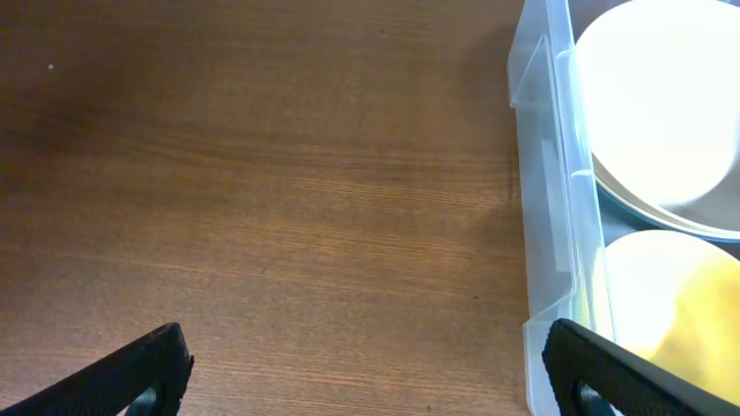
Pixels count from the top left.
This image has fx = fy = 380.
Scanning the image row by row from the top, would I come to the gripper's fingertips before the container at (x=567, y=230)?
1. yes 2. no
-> 2
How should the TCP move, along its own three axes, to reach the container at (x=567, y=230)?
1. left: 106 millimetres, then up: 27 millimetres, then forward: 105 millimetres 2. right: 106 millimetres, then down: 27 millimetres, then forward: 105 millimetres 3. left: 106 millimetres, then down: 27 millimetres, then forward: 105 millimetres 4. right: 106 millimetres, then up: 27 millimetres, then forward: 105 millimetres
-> 2
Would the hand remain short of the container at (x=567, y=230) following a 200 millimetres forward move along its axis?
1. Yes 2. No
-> 2
